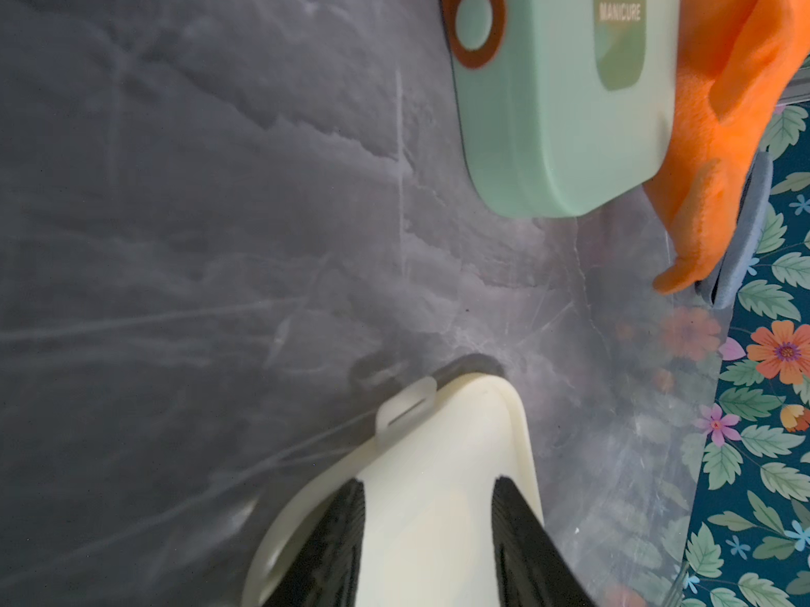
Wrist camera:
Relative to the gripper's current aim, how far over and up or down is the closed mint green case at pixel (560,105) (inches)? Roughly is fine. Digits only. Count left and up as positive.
[-1, +4]
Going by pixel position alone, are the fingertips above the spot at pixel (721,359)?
no
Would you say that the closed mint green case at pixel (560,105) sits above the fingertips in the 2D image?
yes
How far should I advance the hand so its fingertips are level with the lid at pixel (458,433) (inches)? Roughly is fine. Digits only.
1
